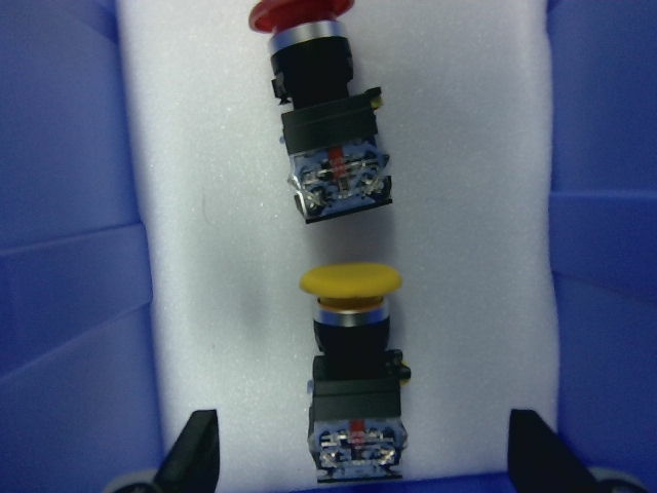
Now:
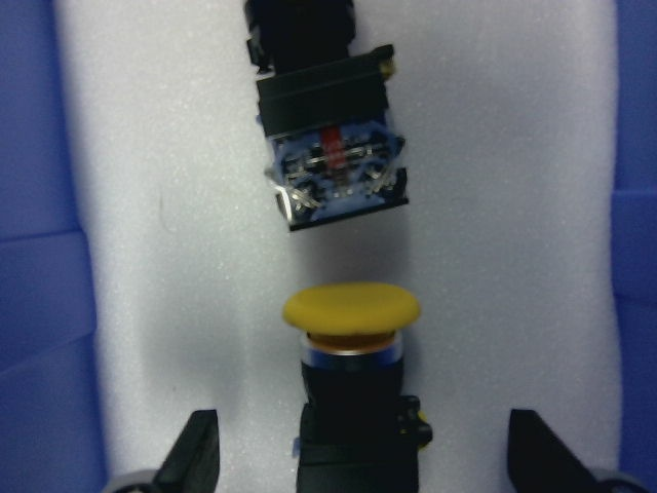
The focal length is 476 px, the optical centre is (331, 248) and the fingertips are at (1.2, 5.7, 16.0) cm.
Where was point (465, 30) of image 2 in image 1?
[436, 69]
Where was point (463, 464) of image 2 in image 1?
[437, 404]
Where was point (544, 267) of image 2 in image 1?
[498, 251]
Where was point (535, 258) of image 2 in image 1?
[491, 244]
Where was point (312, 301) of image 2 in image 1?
[321, 275]
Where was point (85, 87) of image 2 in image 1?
[145, 112]
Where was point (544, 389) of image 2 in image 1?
[499, 346]
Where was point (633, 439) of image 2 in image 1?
[570, 386]
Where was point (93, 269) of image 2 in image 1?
[151, 253]
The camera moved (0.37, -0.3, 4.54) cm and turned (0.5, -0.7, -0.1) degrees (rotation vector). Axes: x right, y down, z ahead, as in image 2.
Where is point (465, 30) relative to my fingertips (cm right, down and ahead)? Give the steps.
Same point in image 1: (436, 69)
Lens distortion: small
Corrected for the turn = (436, 69) rotated by (-0.5, 0.7, 0.1) degrees = (442, 73)
Disparity in y = 73 − 30 = 43 px
Pixels from centre = 73 − 248 = -175 px
Depth = (focal length × move down − pixels from centre × move ahead) / disparity = (476 × (-0.3) − (-175) × 4.54) / 43 = (-142.8 − (-794.5)) / 43 = 651.7 / 43 = 15.2 cm
Right of the camera = (x − centre x) × depth / focal length = (465 − 331) × 15.2 / 476 = 4.3 cm
Down from the camera = (y − centre y) × depth / focal length = (30 − 248) × 15.2 / 476 = -7.0 cm
Offset = (right, down, depth) − fingertips = (4.3, -7.0, 15.2) − (1.2, 5.7, 16.0) = (3.1, -12.7, -0.8) cm
Would the fingertips close on that exact spot? no
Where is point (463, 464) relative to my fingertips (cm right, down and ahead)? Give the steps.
Same point in image 1: (437, 404)
Lens distortion: small
Corrected for the turn = (437, 404) rotated by (-0.5, 0.7, 0.1) degrees = (443, 409)
Disparity in y = 409 − 464 = -55 px
Pixels from centre = 409 − 248 = 161 px
Depth = (focal length × move down − pixels from centre × move ahead) / disparity = (476 × (-0.3) − 161 × 4.54) / (-55) = (-142.8 − 730.94) / (-55) = -873.74 / (-55) = 15.9 cm
Right of the camera = (x − centre x) × depth / focal length = (463 − 331) × 15.9 / 476 = 4.4 cm
Down from the camera = (y − centre y) × depth / focal length = (464 − 248) × 15.9 / 476 = 7.2 cm
Offset = (right, down, depth) − fingertips = (4.4, 7.2, 15.9) − (1.2, 5.7, 16.0) = (3.2, 1.5, -0.1) cm
Would the fingertips close on that exact spot? maybe
